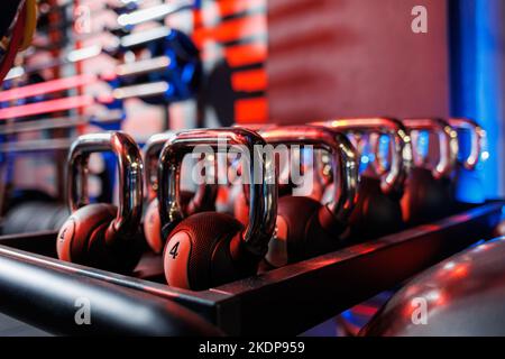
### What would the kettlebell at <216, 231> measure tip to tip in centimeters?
roughly 20.1 centimetres

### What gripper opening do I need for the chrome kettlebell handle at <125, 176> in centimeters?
roughly 11.7 centimetres

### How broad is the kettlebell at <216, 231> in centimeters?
roughly 14.3 centimetres

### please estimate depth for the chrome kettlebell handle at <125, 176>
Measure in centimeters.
roughly 102.1 centimetres

